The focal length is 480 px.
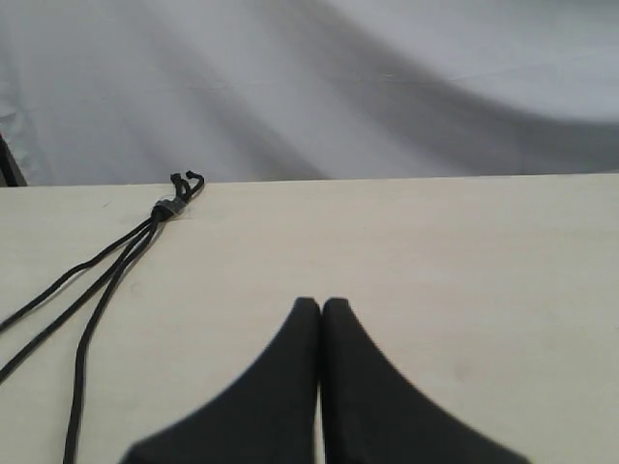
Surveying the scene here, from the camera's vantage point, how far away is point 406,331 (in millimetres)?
422

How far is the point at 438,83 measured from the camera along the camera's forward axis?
96.5cm

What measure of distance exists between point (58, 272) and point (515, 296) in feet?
1.667

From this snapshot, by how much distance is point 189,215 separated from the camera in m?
0.687

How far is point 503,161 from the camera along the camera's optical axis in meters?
1.001

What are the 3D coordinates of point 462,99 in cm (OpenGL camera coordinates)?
(30.9, 23.0, -96.6)

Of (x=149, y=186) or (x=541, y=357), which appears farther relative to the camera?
(x=149, y=186)

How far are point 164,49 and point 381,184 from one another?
639mm

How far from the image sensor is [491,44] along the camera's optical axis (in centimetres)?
90.9

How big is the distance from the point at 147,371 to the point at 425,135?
2.566 ft

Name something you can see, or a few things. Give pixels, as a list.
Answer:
- cord [169,208]

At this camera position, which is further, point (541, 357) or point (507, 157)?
point (507, 157)

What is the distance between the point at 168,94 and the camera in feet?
3.670

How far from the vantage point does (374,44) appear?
0.963 metres

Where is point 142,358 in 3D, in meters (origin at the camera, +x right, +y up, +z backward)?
(-0.147, -0.128, -0.424)

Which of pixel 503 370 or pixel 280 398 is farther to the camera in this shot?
pixel 503 370

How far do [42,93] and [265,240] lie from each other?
888mm

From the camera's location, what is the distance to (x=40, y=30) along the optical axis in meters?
1.085
